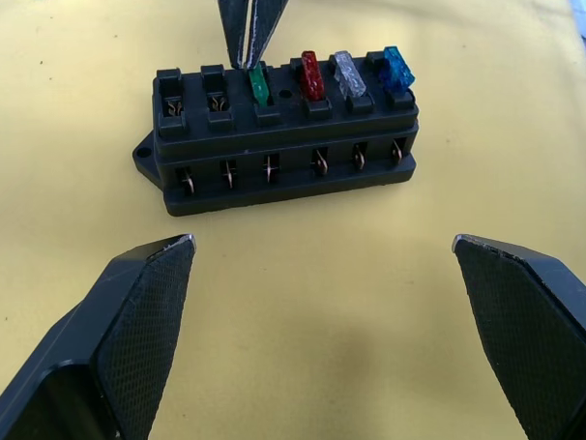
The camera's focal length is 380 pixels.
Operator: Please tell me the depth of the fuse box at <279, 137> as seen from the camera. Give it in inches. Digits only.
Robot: 5.0
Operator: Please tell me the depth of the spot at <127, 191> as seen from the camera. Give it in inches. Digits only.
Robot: 5.7
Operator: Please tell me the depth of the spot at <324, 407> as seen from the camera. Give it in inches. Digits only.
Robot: 4.3
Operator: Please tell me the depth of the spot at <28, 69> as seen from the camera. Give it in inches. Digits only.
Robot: 6.7
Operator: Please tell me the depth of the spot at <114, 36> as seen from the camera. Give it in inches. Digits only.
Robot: 7.4
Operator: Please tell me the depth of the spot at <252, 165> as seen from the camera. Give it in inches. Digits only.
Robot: 5.2
